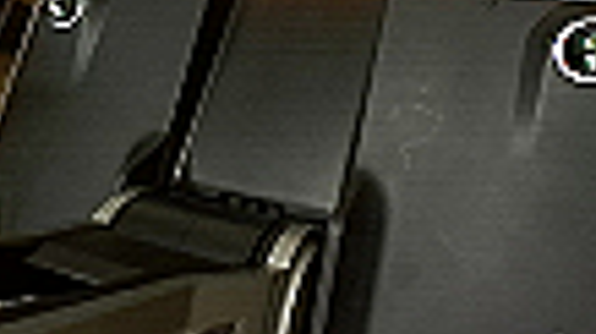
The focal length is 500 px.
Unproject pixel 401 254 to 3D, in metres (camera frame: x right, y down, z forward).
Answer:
(0.085, 0.070, 0.402)

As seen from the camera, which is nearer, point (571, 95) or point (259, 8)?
point (571, 95)

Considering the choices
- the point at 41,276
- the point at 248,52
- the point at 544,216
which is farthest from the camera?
the point at 248,52

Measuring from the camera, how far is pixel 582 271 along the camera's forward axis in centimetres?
37.0

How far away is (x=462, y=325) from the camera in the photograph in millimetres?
384

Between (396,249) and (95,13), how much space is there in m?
0.416

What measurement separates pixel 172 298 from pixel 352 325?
19.9cm

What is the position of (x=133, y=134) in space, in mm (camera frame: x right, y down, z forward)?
(-165, -34, 508)

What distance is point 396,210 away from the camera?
0.409m

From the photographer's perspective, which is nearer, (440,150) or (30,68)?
(440,150)

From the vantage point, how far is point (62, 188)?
1.718ft

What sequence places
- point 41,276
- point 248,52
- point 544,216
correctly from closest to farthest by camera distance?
point 41,276, point 544,216, point 248,52

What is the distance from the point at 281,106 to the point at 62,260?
26.4 cm

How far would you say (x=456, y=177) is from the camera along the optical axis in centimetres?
40.2

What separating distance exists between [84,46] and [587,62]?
50.1 centimetres

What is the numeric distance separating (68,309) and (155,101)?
350 millimetres

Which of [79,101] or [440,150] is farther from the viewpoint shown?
[79,101]

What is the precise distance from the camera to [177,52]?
1.680ft

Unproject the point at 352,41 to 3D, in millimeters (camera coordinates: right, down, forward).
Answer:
(57, -130, 499)

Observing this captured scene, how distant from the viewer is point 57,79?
55.6cm

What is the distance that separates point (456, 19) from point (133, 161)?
33.0 centimetres

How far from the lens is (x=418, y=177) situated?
0.410 meters

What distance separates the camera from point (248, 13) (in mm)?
544
